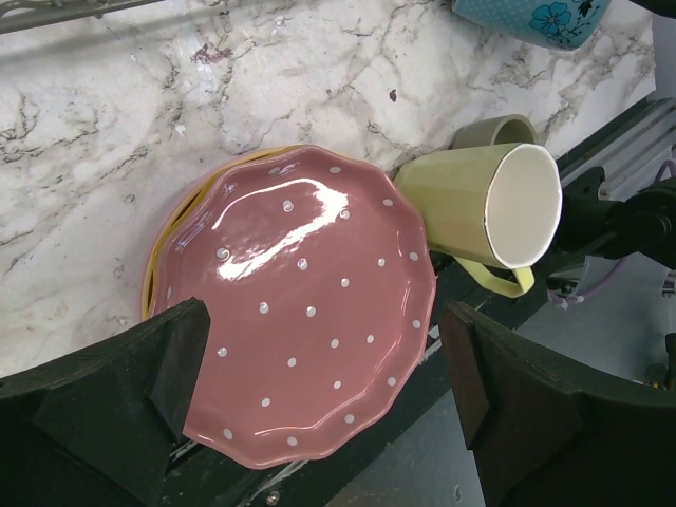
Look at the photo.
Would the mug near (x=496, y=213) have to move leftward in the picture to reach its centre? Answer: Yes
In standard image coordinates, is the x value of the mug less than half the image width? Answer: No
